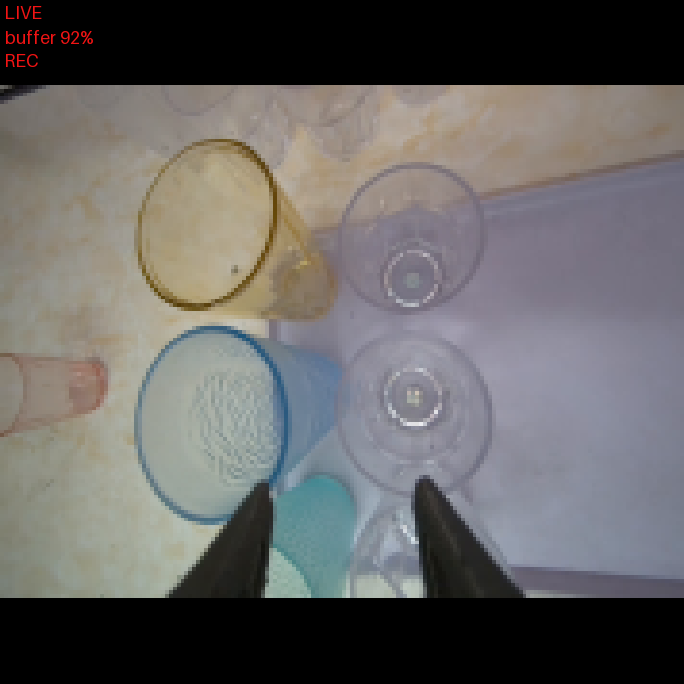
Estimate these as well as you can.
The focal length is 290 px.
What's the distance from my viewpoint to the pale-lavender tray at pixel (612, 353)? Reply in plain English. The image puts the pale-lavender tray at pixel (612, 353) at a depth of 8.2 inches.
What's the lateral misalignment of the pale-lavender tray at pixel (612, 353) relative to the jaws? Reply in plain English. With respect to the gripper tips, the lateral displacement of the pale-lavender tray at pixel (612, 353) is 7.7 inches to the right.
